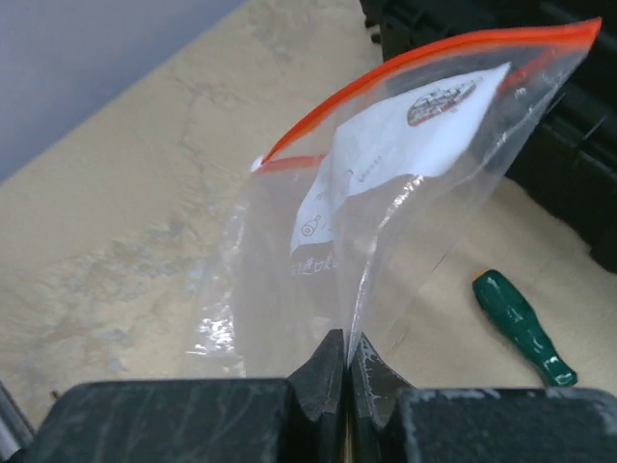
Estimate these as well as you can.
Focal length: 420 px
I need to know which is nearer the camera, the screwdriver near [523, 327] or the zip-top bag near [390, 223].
zip-top bag
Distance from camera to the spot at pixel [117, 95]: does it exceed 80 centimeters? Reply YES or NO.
NO.
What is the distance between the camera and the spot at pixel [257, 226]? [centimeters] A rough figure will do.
34
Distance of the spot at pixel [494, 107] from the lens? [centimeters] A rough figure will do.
13
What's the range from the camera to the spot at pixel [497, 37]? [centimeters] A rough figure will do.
14
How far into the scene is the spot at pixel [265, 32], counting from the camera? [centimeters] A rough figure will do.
48
